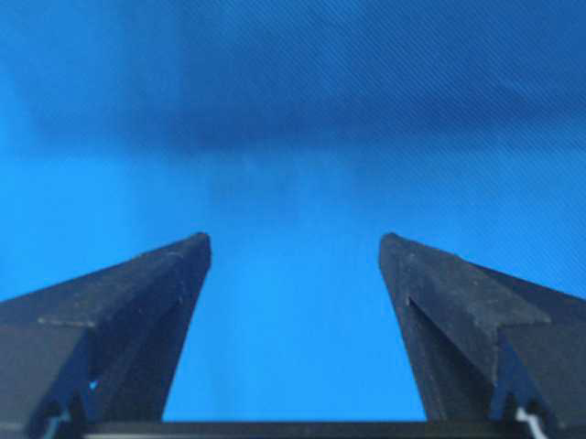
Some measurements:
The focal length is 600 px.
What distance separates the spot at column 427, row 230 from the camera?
0.208 meters.
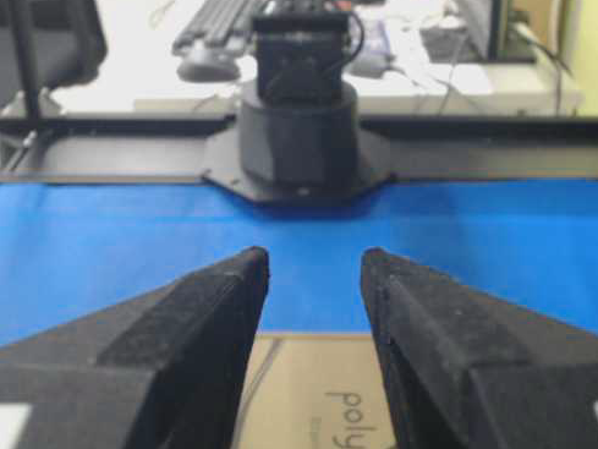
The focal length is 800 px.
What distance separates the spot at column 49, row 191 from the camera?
0.548 meters.
